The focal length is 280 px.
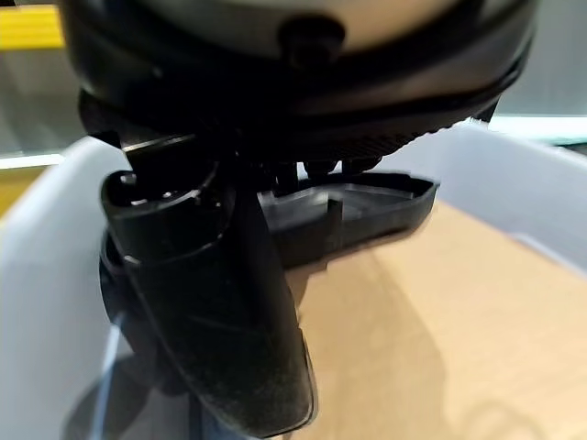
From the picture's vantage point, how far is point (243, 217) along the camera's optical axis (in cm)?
5.7

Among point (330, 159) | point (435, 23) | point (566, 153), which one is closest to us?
point (435, 23)

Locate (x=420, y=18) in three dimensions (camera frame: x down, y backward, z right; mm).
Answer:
(-33, -43, 20)

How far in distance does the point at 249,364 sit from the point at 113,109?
0.200ft

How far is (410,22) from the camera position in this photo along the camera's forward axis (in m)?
0.043

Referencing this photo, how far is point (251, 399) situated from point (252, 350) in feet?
0.056

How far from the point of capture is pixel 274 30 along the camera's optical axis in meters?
0.043

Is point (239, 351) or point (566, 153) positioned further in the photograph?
point (566, 153)

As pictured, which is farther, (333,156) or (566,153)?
(566,153)

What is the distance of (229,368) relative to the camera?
0.064 m

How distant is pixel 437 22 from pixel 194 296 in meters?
0.064

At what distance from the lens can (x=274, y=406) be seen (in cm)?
7.3

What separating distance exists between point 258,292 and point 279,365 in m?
0.021

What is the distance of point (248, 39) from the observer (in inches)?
1.72

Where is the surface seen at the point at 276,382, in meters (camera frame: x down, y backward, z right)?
(0.039, -0.069, -0.004)

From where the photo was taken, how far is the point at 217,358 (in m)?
0.063

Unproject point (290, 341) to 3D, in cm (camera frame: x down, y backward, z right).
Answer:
(2.8, -6.8, 0.0)

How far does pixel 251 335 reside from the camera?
0.061 m

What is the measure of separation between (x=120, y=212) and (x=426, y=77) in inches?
2.39

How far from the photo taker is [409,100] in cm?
5.3

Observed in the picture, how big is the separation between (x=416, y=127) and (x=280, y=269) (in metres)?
0.044

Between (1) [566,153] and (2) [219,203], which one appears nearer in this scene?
(2) [219,203]

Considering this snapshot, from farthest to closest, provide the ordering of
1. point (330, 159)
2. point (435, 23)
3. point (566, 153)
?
1. point (566, 153)
2. point (330, 159)
3. point (435, 23)
